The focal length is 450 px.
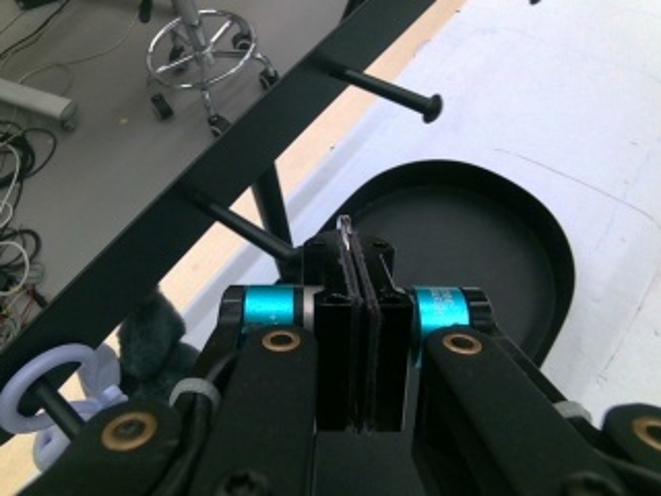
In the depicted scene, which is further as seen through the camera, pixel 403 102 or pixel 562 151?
pixel 562 151

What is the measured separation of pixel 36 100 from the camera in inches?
50.63

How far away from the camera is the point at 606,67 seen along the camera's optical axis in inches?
15.37

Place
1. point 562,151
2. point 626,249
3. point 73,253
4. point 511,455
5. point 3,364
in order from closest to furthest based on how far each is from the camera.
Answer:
1. point 511,455
2. point 3,364
3. point 626,249
4. point 562,151
5. point 73,253

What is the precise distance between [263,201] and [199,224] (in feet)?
0.162

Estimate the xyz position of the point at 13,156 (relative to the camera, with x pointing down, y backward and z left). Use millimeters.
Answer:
(-273, -1262, 940)

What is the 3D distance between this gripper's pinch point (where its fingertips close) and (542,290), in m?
0.233

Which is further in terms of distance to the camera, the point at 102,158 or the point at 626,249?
the point at 102,158

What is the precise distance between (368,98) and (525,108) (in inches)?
5.10

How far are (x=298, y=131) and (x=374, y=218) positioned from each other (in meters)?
0.185

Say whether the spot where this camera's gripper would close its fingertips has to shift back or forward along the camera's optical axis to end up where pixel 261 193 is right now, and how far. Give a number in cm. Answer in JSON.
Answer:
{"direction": "forward", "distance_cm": 6.5}

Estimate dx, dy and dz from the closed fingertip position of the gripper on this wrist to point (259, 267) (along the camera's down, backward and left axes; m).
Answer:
(0.007, -0.214, 0.055)

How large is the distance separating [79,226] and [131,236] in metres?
1.201

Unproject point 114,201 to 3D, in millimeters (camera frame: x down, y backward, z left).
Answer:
(-126, -1178, 586)

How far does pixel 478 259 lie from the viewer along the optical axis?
1.033ft

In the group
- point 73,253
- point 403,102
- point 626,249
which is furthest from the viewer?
point 73,253

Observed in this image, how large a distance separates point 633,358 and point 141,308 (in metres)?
0.282

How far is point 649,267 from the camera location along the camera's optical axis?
12.04 inches

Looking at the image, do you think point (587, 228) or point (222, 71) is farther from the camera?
point (222, 71)

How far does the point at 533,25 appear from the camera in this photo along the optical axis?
42.0cm

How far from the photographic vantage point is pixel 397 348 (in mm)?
79

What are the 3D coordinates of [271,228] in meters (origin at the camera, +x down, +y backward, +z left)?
(-0.009, -0.203, 0.027)

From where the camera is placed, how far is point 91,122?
131.7 cm

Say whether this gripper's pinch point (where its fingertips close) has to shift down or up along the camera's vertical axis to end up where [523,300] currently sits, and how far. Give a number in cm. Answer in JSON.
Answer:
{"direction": "down", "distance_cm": 2.7}

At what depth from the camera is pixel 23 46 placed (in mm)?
1521

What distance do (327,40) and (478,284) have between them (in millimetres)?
210

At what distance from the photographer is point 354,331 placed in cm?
7.9
